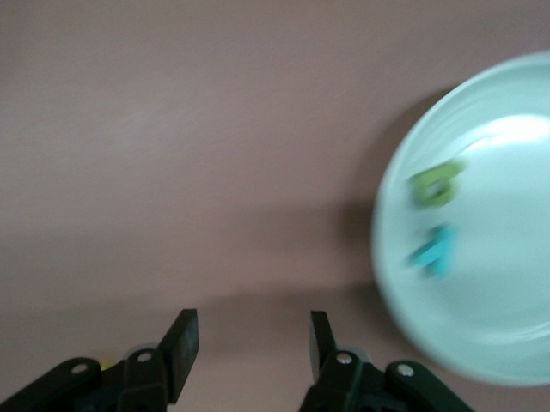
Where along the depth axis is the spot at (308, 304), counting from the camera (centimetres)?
roughly 22.8 centimetres

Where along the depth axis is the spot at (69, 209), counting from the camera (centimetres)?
roughly 22.1 centimetres

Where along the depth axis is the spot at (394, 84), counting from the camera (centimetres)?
roughly 21.2 centimetres

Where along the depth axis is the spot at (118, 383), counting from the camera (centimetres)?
roughly 10.8 centimetres

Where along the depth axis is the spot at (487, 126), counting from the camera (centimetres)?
roughly 21.0 centimetres

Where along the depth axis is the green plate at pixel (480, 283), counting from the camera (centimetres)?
roughly 22.2 centimetres

